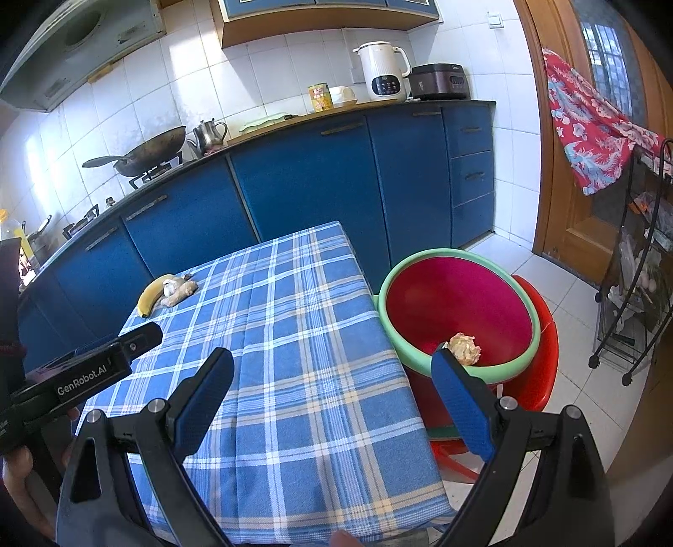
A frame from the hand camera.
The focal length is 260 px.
**Question:** Give me the range from the camera to pixel (x=470, y=476). (in inches)
**Answer:** 16.9

**Question:** Give me the range from the camera to pixel (x=156, y=325). (in inches)
**Answer:** 6.5

**Question:** Give me the range from the camera to pixel (x=441, y=142). (in inches)
**Answer:** 35.7

**Question:** Give me the range from the camera to pixel (x=510, y=356). (in inches)
**Answer:** 13.4

**Question:** Give me the range from the camera to pixel (x=144, y=165). (in inches)
**Answer:** 26.2

